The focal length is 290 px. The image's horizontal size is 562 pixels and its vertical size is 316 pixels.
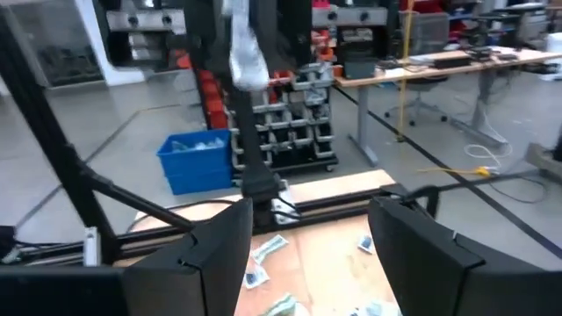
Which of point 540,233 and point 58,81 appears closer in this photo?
point 540,233

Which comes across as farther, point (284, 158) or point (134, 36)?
point (284, 158)

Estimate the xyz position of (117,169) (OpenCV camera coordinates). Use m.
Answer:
(-1.710, 0.098, 2.925)

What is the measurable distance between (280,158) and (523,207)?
5.960 feet

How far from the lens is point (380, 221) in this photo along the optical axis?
9.4 centimetres

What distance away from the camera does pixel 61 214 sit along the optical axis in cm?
229.6

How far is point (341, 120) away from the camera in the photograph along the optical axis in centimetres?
374.5

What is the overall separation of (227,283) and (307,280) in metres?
0.53

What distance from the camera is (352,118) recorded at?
381.0cm

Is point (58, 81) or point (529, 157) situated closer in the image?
point (529, 157)

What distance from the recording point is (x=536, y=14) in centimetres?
438.4

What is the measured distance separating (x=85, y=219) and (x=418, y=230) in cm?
69.8

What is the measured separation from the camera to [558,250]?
5.166ft

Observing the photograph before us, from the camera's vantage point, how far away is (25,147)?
3.77 m

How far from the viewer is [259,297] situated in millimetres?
538

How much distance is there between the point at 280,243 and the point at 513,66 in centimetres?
290.3

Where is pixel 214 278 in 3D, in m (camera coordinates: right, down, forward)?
(-0.016, 0.027, 0.065)
